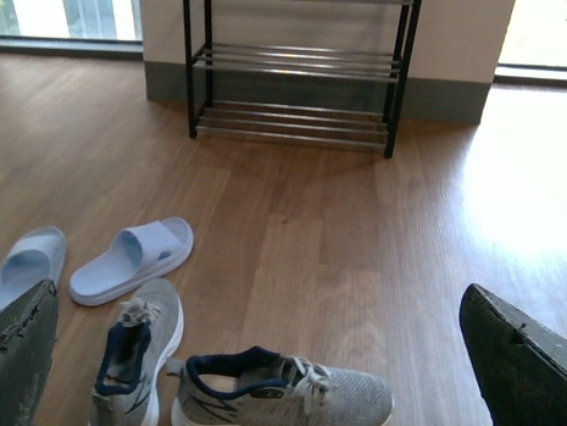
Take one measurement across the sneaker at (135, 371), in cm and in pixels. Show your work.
True span ≈ 7.0 cm
Edge pixels: (101, 362), (157, 377)
Span in pixels = √((157 − 101)² + (377 − 362)²) = 58 px
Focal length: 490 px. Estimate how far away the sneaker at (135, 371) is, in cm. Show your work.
Distance = focal length × true span / span in pixels = 490 × 7.0 / 58 = 59.1 cm
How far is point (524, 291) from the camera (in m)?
0.777
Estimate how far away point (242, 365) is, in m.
0.578
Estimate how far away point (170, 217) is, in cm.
95.6
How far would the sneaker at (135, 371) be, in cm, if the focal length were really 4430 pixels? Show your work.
Distance = focal length × true span / span in pixels = 4430 × 7.0 / 58 = 534.7 cm
